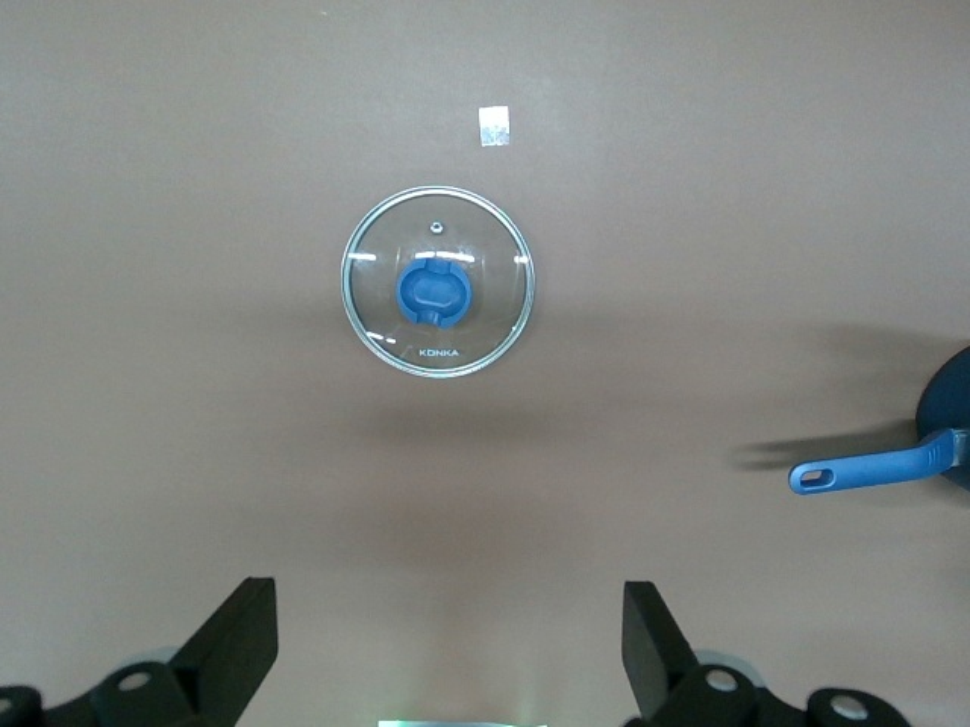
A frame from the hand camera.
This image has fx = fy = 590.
**Question:** In the image from the wrist camera, what shift lines the gripper up on the lid near x=440, y=276?
(A) left: 29 mm, then down: 110 mm (B) right: 29 mm, then up: 110 mm (C) left: 29 mm, then up: 110 mm (D) right: 29 mm, then down: 110 mm
**Answer:** (C)

**Question:** Looking down the gripper's axis, how far ahead of the tips is the lid near x=440, y=276?
(A) 312 mm (B) 594 mm
**Answer:** (A)

